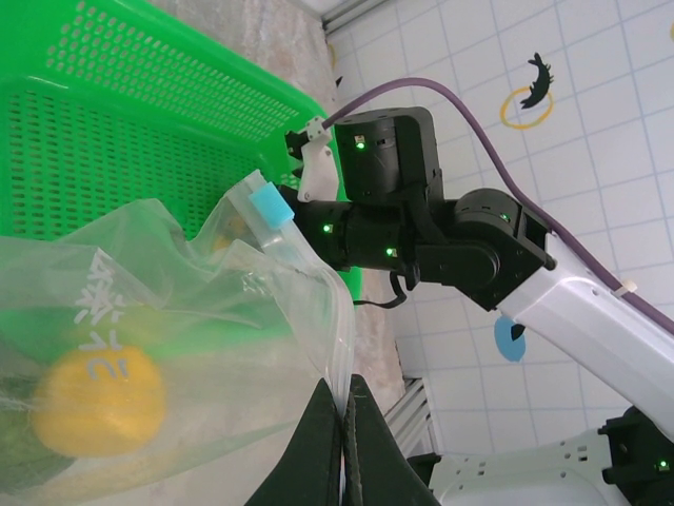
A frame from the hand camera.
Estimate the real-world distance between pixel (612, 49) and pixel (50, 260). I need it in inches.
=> About 29.7 in apart.
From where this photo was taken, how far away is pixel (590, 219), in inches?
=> Estimated at 25.4 in.
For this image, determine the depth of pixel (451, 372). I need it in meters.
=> 0.791 m, roughly.
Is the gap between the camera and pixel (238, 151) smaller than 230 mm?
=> No.
